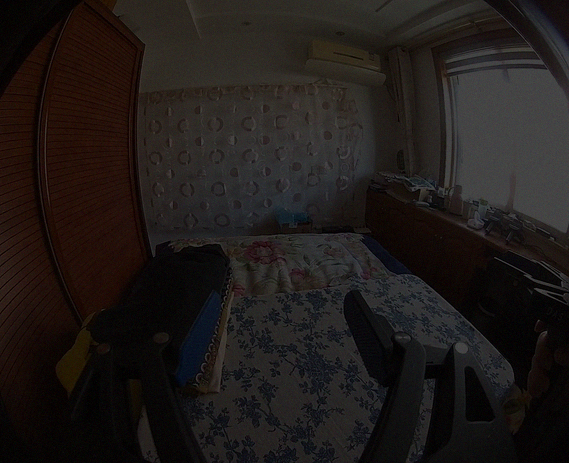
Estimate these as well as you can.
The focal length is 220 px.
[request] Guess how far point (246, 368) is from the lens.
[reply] 1.0 ft.
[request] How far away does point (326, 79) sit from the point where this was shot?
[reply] 5.9 ft.
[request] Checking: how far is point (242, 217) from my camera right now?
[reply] 7.0 ft.
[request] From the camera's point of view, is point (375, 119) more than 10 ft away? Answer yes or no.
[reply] No.
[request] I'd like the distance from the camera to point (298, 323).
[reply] 1.3 ft.
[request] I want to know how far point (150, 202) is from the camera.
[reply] 6.2 ft.
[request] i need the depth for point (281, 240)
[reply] 4.8 ft.
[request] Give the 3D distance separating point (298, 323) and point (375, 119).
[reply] 7.8 ft.
